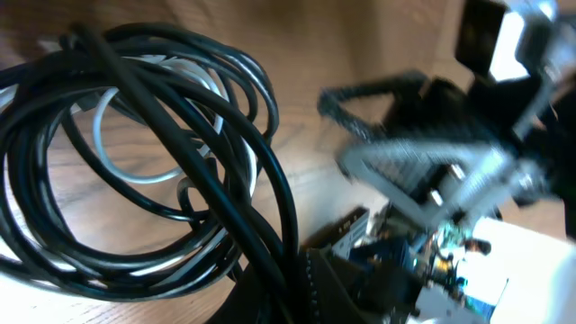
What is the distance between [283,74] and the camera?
0.311 m

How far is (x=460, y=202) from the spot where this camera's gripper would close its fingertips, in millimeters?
123

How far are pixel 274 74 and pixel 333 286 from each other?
0.857 ft

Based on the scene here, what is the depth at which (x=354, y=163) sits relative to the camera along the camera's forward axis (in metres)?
0.166

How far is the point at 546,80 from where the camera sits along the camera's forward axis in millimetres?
158

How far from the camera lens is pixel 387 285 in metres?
0.386

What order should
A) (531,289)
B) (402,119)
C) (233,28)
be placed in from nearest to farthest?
(402,119) → (233,28) → (531,289)

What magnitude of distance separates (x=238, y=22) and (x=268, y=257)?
0.734ft

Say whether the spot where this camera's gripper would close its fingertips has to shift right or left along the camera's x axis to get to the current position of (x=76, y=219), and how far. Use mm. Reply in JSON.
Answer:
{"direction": "left", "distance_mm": 134}

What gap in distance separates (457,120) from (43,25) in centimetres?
22.7

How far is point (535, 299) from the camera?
2498 mm

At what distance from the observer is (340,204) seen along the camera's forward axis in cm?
54.1

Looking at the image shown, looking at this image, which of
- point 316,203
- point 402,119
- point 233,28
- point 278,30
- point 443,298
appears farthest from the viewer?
point 316,203

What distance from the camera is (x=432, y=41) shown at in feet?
2.484

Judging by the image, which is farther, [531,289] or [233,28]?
[531,289]

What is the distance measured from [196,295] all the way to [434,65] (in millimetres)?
836

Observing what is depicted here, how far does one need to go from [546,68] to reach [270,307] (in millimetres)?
187

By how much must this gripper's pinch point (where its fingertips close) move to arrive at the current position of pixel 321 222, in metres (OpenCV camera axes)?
(0.054, 0.068, 0.398)

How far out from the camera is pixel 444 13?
775mm

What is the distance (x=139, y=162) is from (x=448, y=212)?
0.206 meters

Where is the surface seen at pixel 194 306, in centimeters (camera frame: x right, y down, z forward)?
(-9.7, 14.6, 29.5)

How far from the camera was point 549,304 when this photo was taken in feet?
8.048

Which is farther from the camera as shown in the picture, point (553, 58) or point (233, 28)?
point (233, 28)

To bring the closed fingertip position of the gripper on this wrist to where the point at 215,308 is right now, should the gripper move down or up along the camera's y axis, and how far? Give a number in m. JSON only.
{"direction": "down", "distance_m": 0.128}

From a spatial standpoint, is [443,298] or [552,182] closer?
[552,182]

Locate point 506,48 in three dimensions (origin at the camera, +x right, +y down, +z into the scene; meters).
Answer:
(0.113, -0.060, 0.152)

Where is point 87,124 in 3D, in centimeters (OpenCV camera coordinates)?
(-12.2, -2.3, 17.4)
